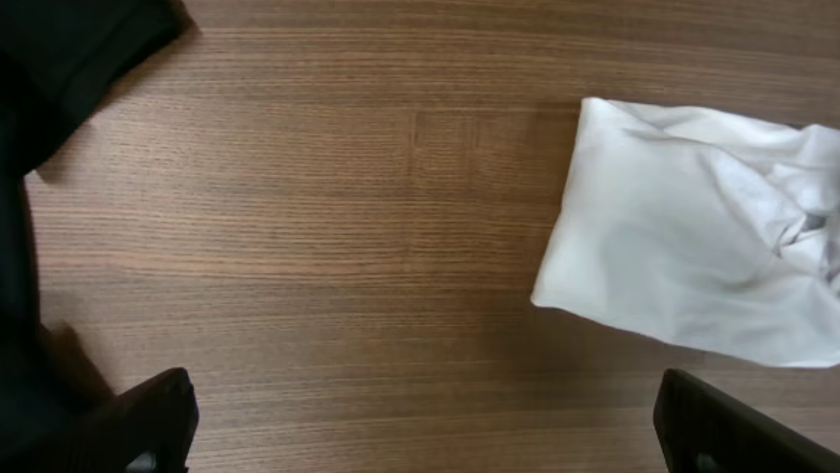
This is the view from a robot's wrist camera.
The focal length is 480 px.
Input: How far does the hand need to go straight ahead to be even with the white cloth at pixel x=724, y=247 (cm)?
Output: 18.3 cm
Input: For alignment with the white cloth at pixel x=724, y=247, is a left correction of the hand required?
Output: no
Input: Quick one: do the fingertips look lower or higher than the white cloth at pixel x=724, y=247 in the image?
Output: lower
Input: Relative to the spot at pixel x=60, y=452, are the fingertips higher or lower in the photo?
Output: higher
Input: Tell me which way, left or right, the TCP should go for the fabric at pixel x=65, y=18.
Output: left
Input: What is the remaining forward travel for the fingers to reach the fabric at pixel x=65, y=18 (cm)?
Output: 18.8 cm
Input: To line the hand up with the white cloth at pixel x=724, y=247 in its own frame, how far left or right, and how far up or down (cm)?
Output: right 18.1 cm / down 6.8 cm
